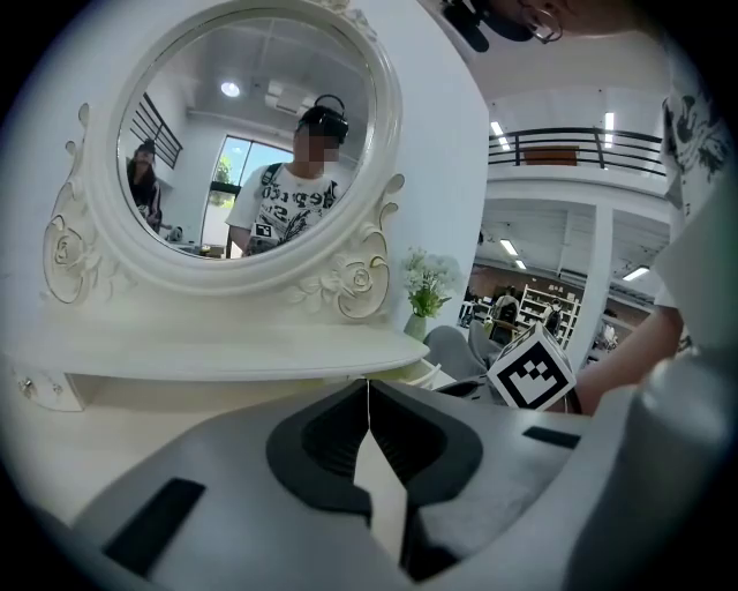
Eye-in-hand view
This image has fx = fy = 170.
### Nearer to camera: the point at x=325, y=450, or the point at x=283, y=353?
the point at x=325, y=450

### What's the z-distance of the point at x=211, y=304 from the camera?
20.1 cm

### Looking at this photo, what's the depth of the point at x=421, y=404?
7.4 cm

